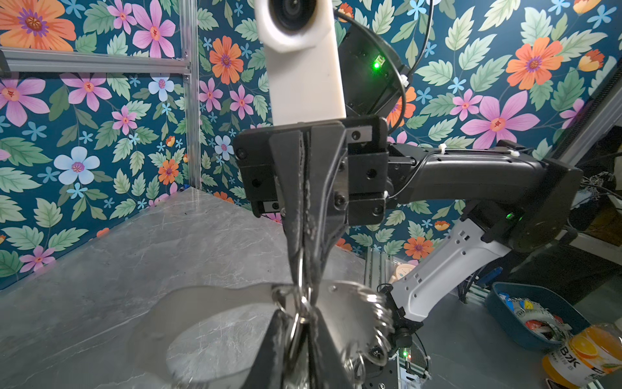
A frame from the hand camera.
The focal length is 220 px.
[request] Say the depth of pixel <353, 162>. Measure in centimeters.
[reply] 14 centimeters
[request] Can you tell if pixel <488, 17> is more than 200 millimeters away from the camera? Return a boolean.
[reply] true
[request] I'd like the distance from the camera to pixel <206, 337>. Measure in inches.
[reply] 17 inches
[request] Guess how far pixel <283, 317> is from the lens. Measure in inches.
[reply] 3 inches
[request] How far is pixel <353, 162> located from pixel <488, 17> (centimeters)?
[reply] 57 centimeters
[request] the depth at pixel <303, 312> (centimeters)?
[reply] 8 centimeters
